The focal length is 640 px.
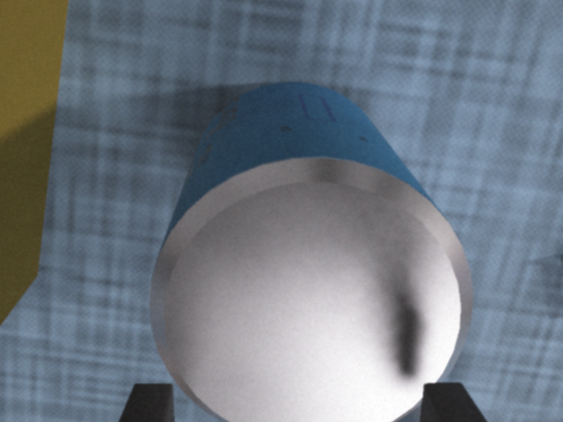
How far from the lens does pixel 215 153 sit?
16.8cm

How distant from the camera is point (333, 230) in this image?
136 mm

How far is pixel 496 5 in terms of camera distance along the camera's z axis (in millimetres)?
227

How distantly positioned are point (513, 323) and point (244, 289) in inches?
6.74

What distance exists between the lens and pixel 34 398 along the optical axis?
0.915 feet

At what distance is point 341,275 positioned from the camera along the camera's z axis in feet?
0.458

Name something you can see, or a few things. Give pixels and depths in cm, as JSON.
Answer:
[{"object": "can", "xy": [307, 273], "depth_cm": 13.9}]

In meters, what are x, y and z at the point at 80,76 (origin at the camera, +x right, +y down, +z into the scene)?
(-0.074, -0.050, 0.231)

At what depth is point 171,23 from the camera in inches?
8.86

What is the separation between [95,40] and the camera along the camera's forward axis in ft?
0.742

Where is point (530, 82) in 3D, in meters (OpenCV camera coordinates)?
(0.091, -0.047, 0.237)

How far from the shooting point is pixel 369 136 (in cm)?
17.1
